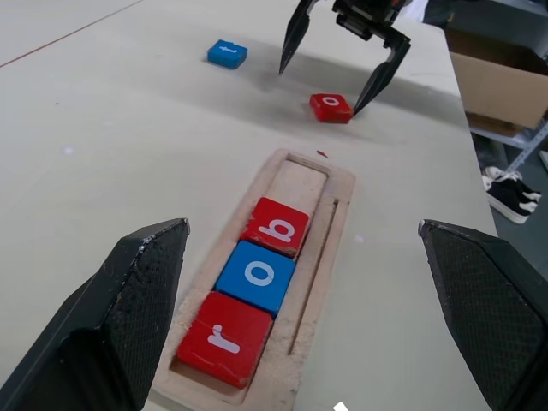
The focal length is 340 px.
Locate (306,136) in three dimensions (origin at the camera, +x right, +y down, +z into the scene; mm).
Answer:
(25, -55, 264)

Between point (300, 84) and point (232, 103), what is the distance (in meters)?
0.082

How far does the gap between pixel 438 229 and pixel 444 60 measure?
466 millimetres

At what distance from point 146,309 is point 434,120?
13.18 inches

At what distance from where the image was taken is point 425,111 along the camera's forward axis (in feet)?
1.111

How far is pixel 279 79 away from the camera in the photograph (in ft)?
1.055

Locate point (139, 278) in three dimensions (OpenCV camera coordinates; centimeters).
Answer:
(-2.8, 1.5, 7.0)

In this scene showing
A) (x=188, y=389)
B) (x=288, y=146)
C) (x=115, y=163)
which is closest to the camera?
(x=188, y=389)

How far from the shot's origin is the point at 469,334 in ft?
0.256

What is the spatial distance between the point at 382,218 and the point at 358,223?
19 mm

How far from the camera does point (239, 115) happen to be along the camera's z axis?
0.875 feet

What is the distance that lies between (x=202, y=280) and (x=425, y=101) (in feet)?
1.026

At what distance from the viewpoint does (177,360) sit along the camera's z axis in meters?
0.132

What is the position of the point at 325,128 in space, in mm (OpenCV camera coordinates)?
(43, -66, 279)

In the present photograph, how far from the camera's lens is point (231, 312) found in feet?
0.473

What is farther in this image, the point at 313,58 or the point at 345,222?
the point at 313,58

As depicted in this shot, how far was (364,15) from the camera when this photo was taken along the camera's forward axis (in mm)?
280

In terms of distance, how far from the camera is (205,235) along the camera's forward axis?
0.181 m

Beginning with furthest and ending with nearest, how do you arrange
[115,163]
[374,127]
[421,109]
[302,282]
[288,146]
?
[421,109]
[374,127]
[288,146]
[115,163]
[302,282]

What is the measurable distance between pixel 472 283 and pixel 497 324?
0.036 ft

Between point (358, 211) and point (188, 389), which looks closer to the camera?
point (188, 389)

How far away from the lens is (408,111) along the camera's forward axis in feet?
1.083
